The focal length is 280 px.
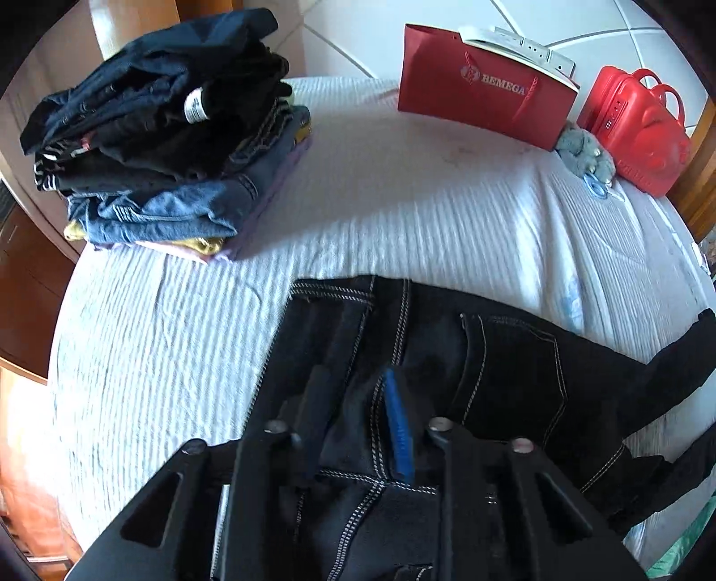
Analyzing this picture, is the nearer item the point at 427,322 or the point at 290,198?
the point at 427,322

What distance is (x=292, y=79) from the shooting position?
17.37 inches

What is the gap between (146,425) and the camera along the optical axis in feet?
0.54

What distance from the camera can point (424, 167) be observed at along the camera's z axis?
0.928 feet

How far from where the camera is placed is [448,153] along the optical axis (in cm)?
29.9

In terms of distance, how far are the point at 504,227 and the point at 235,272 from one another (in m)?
0.26

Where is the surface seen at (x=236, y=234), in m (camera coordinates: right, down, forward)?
(-0.104, -0.060, 0.218)

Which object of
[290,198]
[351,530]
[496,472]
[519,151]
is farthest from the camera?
[519,151]

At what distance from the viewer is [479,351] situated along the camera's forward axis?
0.578ft

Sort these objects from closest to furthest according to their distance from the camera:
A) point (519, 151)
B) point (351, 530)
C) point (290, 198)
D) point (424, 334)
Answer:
point (351, 530) < point (424, 334) < point (290, 198) < point (519, 151)

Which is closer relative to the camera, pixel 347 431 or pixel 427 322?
pixel 347 431

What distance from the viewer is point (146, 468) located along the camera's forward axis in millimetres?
146

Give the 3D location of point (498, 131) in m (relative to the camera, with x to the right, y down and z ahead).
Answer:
(0.232, -0.279, 0.335)

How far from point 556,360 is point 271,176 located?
0.29m

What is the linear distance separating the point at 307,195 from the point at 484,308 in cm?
19.8

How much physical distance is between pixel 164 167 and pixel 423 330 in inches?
8.71

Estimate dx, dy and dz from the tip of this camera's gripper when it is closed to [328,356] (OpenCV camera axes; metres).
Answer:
(-0.017, -0.001, 0.040)

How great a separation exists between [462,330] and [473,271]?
0.213 ft

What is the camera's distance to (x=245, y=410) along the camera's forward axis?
17.4 centimetres

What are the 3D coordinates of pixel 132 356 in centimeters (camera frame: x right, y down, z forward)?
(-20.5, 4.8, 18.8)

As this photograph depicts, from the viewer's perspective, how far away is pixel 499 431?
15.1 cm

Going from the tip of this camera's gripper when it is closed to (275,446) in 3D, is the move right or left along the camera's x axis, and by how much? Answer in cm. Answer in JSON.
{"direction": "left", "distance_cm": 2.2}

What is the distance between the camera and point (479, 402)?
16.0cm

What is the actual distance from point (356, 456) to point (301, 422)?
0.257ft

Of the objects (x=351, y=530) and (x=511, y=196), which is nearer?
(x=351, y=530)

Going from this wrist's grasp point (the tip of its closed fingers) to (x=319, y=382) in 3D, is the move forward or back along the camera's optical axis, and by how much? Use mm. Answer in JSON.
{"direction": "back", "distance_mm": 32}

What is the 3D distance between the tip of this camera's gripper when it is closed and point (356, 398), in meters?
0.03
